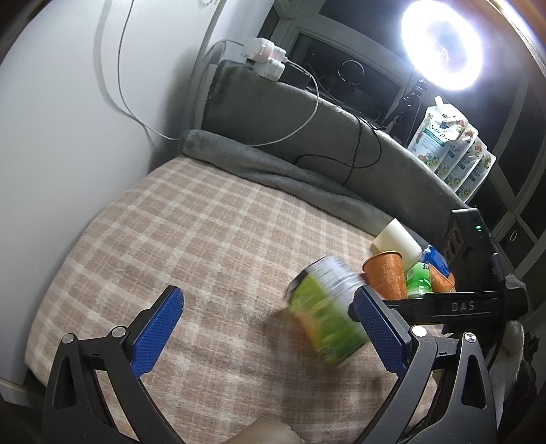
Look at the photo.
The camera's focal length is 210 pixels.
How far away does point [227, 327] sit from the point where this was shot, in metres? -> ~0.193m
Point [362, 343] — depth, in metres? -> ~0.149m
Estimate the distance between the camera and point [120, 94]. (Unit: metres) -> ~0.195m
What depth would a depth sensor at the camera report for point [249, 309], in metres? -> ~0.216m
Give the depth of point [324, 86] relative to the camera. (Unit: metres) -> ~0.928m
Where along the depth axis is point [311, 64], counting from the camera, in metres? -> ~0.861m
How much distance separates the camera from point [239, 356], in metres? -> ~0.173m
